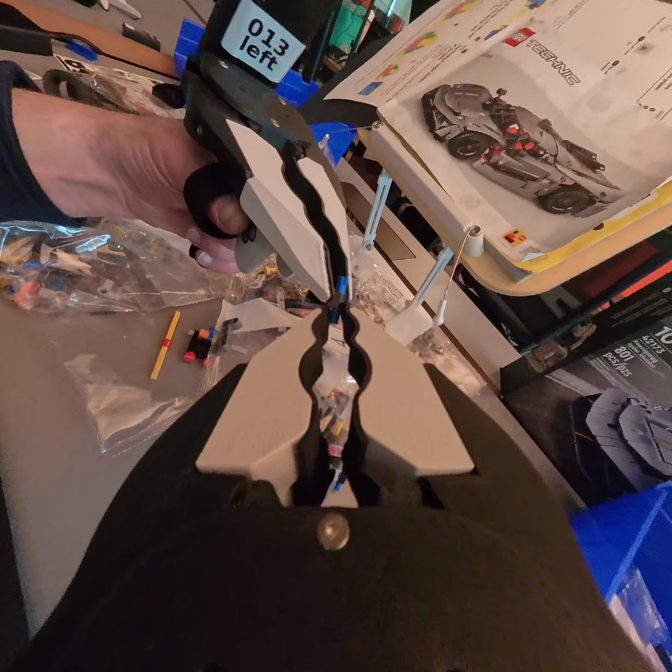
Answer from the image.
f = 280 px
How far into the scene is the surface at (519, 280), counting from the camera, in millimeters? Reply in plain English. The surface at (519, 280) appears at a camera distance of 256 mm.
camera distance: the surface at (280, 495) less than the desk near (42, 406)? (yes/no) Yes
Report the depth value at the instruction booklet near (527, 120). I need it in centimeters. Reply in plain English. From the lens, the instruction booklet near (527, 120) is about 29.1 cm away.
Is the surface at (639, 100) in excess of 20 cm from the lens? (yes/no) Yes
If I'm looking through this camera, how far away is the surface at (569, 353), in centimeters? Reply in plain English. From the viewpoint of this photo, the surface at (569, 353) is 38.2 cm away.
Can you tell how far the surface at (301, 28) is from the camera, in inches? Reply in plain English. The surface at (301, 28) sits 6.2 in from the camera.
